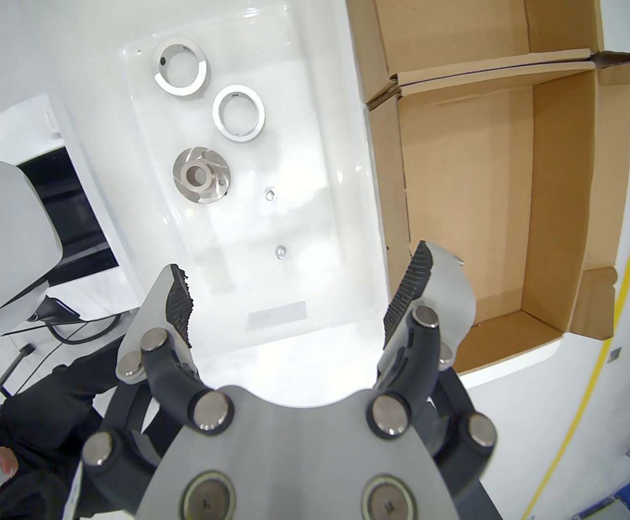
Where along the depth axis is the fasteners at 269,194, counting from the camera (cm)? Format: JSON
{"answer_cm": 25.8}
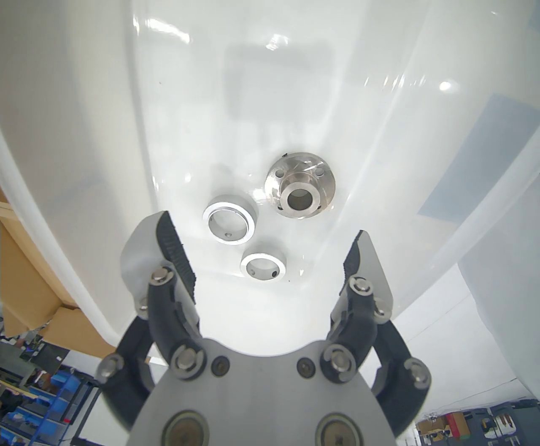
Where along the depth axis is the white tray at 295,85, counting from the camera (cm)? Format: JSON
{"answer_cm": 12.7}
